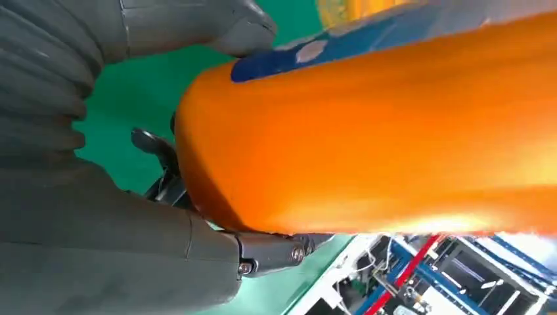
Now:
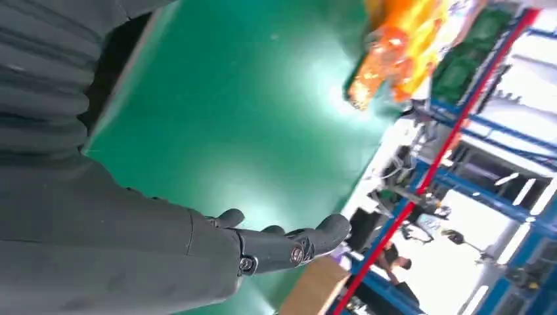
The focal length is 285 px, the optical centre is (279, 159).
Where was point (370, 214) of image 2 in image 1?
[332, 308]
